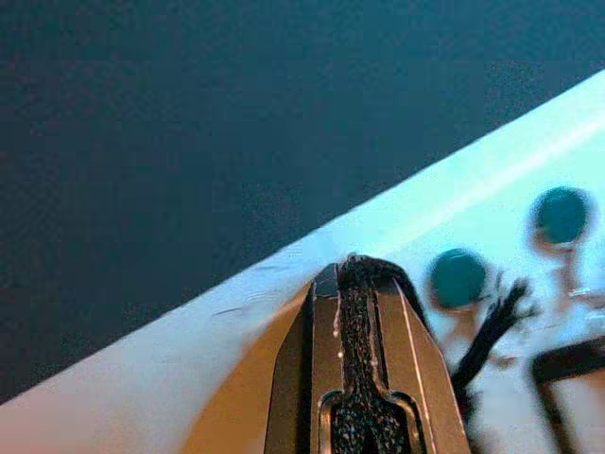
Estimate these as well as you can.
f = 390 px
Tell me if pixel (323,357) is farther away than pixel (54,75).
no
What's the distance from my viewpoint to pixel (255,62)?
approximately 11.3 cm
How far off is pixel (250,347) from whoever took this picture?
approximately 12.6 cm
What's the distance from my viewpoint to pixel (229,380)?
approximately 12.6 cm
